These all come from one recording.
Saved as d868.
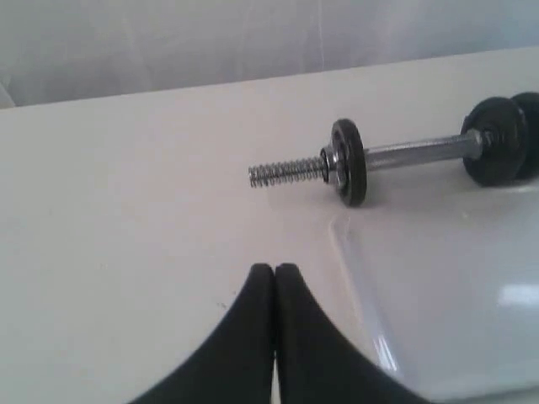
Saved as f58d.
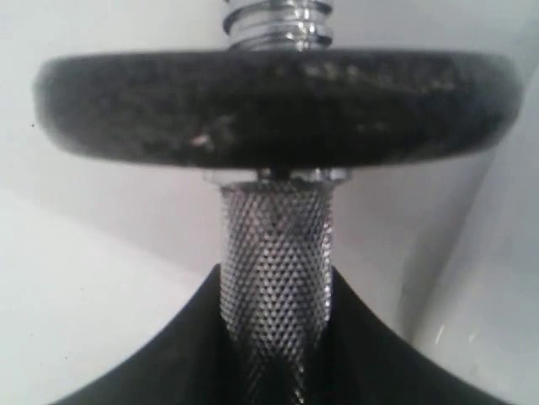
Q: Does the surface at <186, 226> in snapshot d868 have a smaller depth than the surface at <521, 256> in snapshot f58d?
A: no
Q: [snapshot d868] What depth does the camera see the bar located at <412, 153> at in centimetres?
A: 42.8 centimetres
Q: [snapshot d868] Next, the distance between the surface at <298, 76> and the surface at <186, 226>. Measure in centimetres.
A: 37.1 centimetres
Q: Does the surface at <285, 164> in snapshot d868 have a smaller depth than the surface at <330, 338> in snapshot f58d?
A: no
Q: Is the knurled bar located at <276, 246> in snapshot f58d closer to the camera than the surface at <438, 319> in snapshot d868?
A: yes
